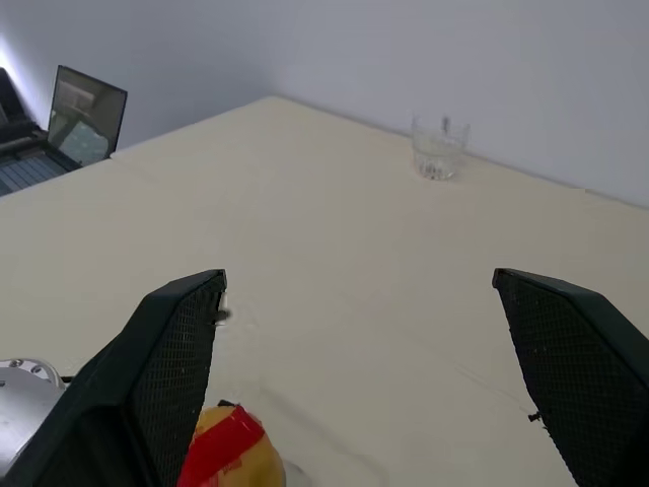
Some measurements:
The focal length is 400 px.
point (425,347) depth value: 34.8cm
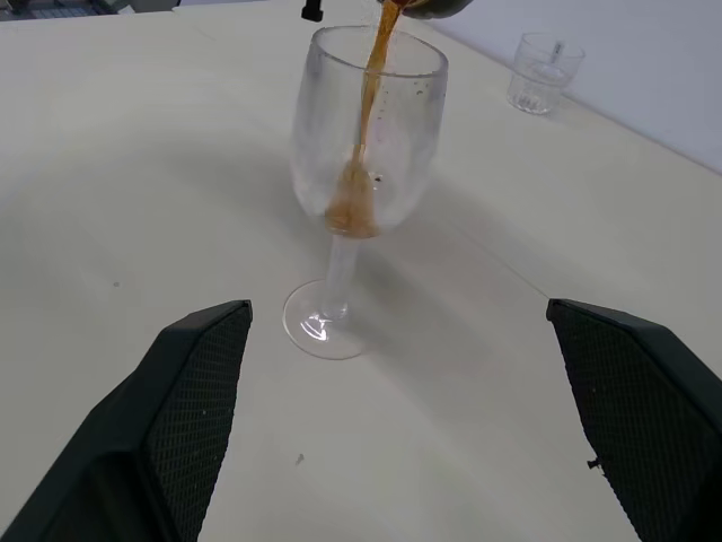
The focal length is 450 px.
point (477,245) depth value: 37.2cm
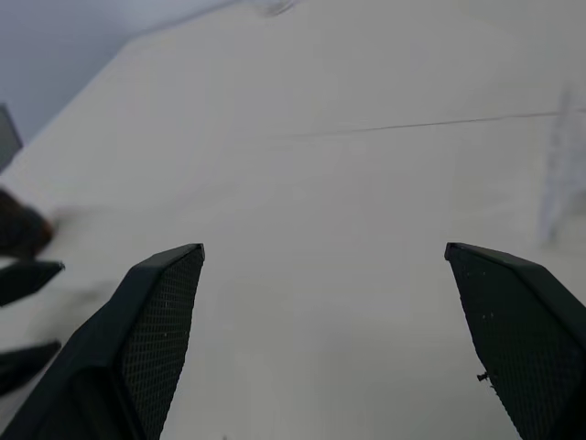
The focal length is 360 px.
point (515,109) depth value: 22.4cm
